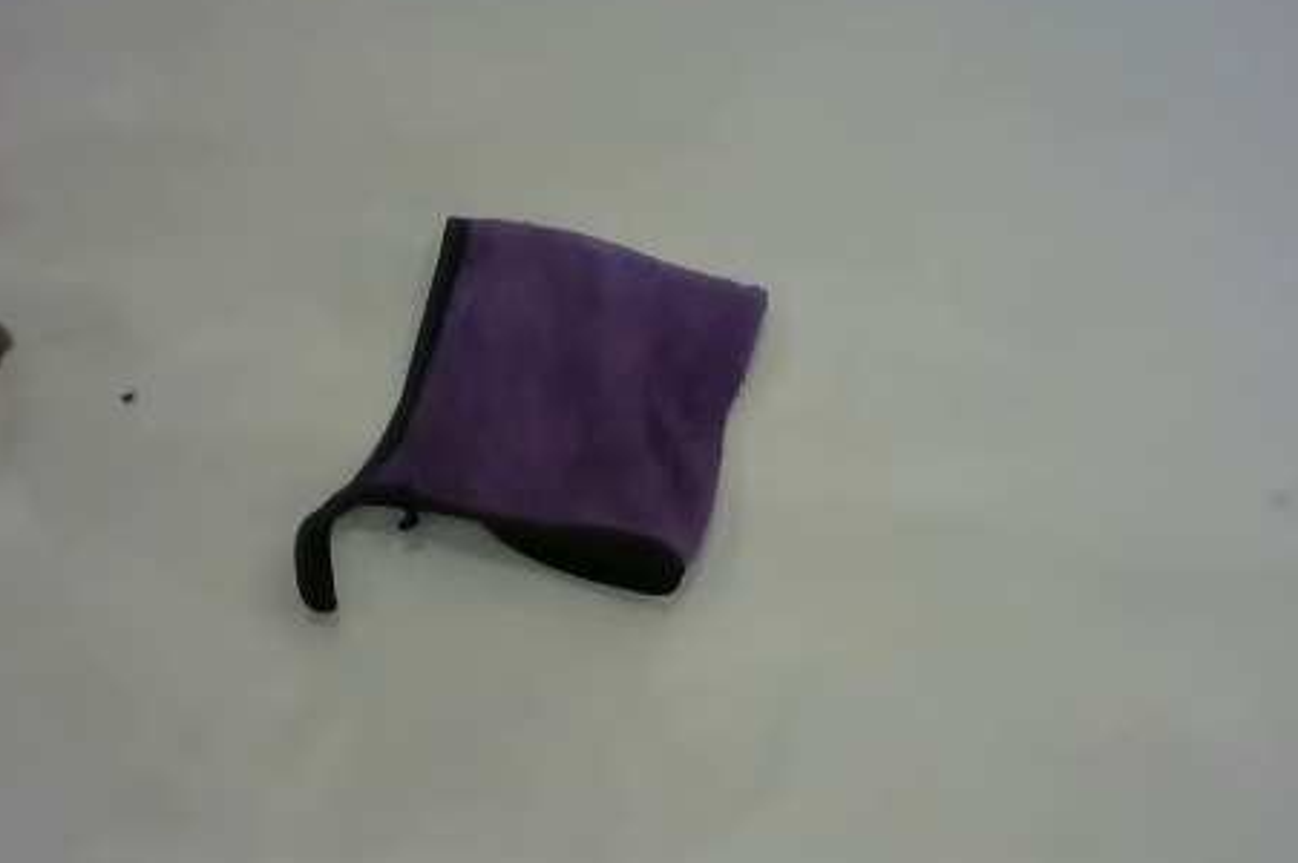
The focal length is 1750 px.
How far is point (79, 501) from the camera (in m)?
0.55
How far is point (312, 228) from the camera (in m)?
0.61
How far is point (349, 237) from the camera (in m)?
0.61
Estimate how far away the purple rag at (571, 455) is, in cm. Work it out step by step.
True size: about 10.8 cm
Endpoints: (396, 409), (716, 493)
Size in the image = sqrt((716 - 396)^2 + (493 - 409)^2) = 331 px
Distance from the camera = focal length * true size / size in the image = 1750 * 10.8 / 331 = 57.1 cm
